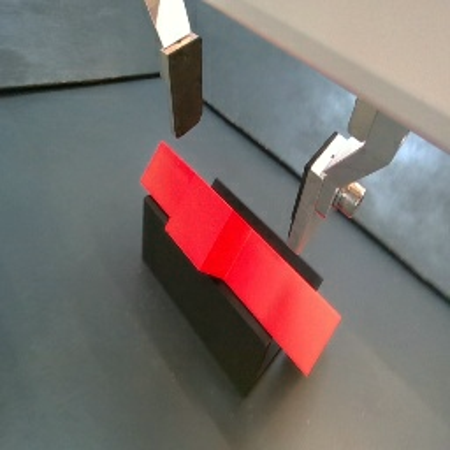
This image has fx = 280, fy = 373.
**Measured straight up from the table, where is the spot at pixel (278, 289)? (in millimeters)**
It's 64 mm up.

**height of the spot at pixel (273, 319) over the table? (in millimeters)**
Its height is 54 mm.

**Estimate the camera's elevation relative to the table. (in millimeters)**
It's 175 mm up.

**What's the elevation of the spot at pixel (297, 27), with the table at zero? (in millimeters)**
Its height is 166 mm.

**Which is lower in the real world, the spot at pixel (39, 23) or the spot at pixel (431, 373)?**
It's the spot at pixel (431, 373).

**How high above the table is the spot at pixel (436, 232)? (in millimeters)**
It's 35 mm up.

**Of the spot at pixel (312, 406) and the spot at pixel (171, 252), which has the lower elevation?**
The spot at pixel (312, 406) is lower.

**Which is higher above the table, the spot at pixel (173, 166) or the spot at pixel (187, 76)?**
It's the spot at pixel (187, 76).

